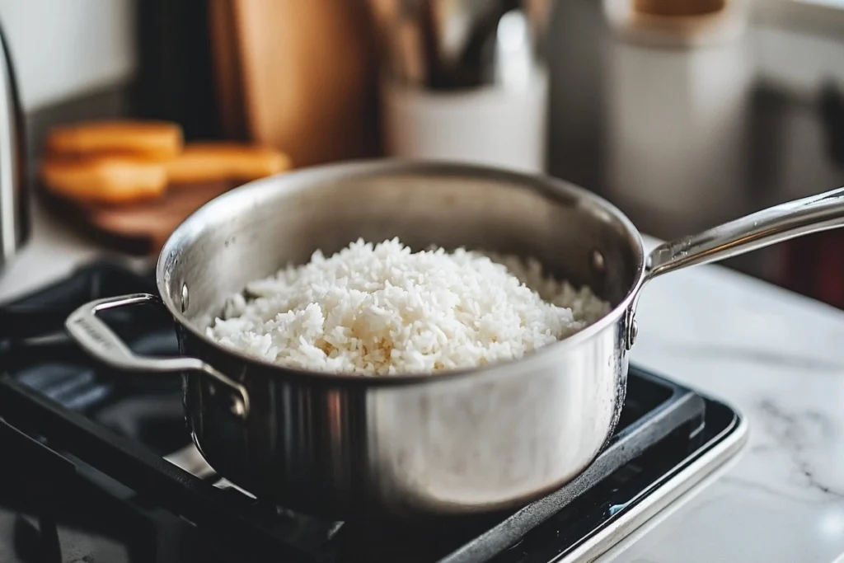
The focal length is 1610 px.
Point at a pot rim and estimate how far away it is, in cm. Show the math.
Pixel: (401, 168)
Edges: (159, 259), (641, 249)
Size in the image = √((641 − 159)² + (259 − 249)²) = 482 px
True size ≈ 22.9 cm
Distance = focal length × true size / size in the image = 1610 × 22.9 / 482 = 76.5 cm
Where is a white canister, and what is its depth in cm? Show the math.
Pixel: (469, 124)
Edges: (383, 121), (546, 125)
Size in the image = √((546 − 383)² + (125 − 121)²) = 163 px
True size ≈ 11.0 cm
Distance = focal length × true size / size in the image = 1610 × 11.0 / 163 = 108.7 cm
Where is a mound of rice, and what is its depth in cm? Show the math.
Pixel: (403, 310)
Edges: (208, 330), (606, 303)
Size in the image = √((606 − 208)² + (330 − 303)²) = 399 px
True size ≈ 17.5 cm
Distance = focal length × true size / size in the image = 1610 × 17.5 / 399 = 70.6 cm
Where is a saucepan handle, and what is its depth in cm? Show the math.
Pixel: (128, 358)
Edges: (70, 315), (247, 401)
Size in the image = √((247 − 70)² + (401 − 315)²) = 197 px
True size ≈ 7.8 cm
Distance = focal length × true size / size in the image = 1610 × 7.8 / 197 = 63.7 cm
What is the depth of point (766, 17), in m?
1.131
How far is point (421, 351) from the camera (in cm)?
67.1
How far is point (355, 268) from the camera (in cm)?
74.2
